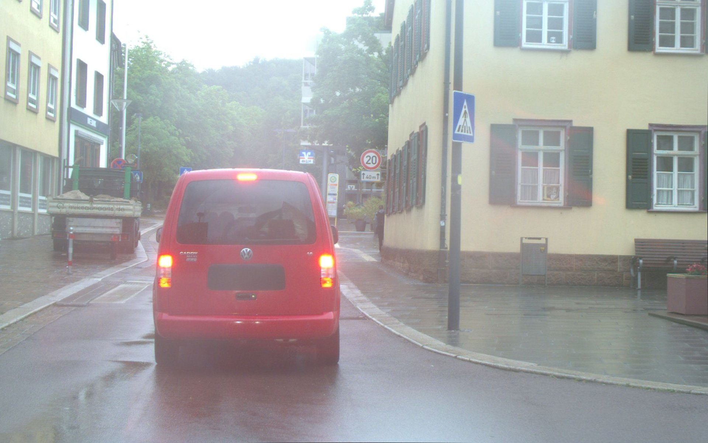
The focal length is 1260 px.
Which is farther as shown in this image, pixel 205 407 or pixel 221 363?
pixel 221 363

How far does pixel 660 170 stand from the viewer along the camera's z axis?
24414mm

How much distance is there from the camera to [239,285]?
435 inches

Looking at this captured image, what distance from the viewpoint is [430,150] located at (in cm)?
2656

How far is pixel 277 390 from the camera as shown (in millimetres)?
10937

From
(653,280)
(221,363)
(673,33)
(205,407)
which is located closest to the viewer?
(205,407)

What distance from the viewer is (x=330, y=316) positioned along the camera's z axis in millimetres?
11210

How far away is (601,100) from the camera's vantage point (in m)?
24.5

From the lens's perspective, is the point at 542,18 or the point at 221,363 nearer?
the point at 221,363

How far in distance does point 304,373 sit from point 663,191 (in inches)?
584

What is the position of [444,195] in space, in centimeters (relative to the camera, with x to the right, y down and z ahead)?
(179, -42, 2433)

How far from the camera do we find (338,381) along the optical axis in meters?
11.2

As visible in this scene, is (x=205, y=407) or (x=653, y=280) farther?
(x=653, y=280)

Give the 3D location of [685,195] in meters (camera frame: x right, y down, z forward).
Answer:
(6.50, -0.41, 24.60)

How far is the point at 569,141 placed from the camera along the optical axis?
970 inches

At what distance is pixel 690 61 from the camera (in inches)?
968

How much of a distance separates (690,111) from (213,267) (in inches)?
622

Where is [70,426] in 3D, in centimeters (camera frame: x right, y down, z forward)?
(-196, 144, 879)

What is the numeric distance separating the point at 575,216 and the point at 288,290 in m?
14.2

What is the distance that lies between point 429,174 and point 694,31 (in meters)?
6.04

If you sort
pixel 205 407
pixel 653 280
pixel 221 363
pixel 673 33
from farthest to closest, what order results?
pixel 673 33 → pixel 653 280 → pixel 221 363 → pixel 205 407

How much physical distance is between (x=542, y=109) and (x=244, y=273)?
14450 millimetres

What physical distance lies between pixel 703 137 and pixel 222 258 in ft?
52.1
